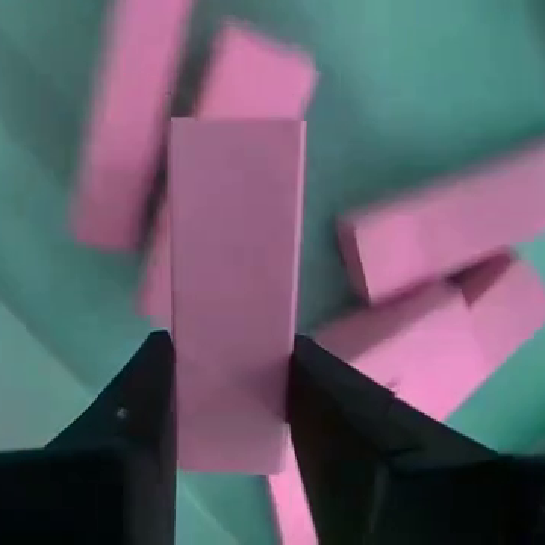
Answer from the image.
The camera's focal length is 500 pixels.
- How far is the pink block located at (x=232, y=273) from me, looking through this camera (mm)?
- 91 mm
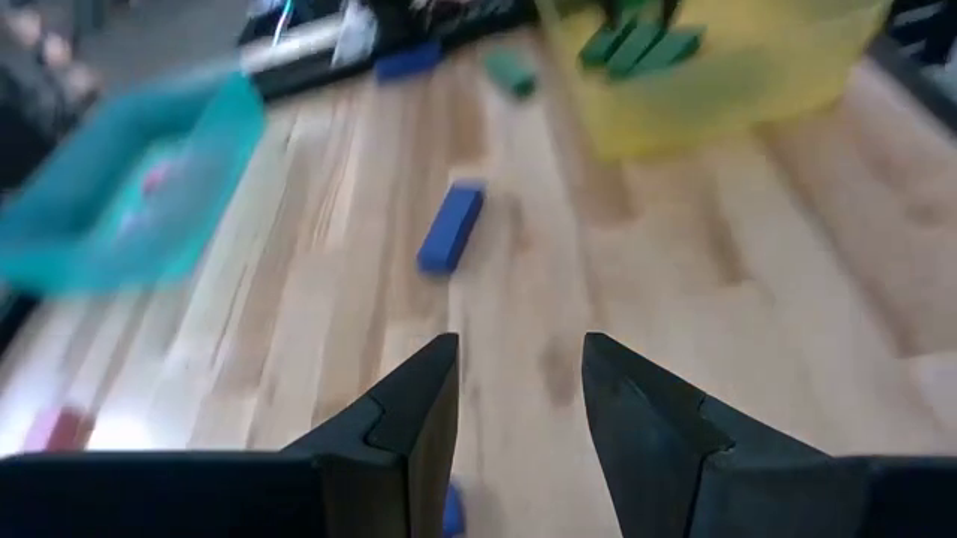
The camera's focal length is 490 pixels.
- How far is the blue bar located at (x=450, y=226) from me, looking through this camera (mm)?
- 338 mm
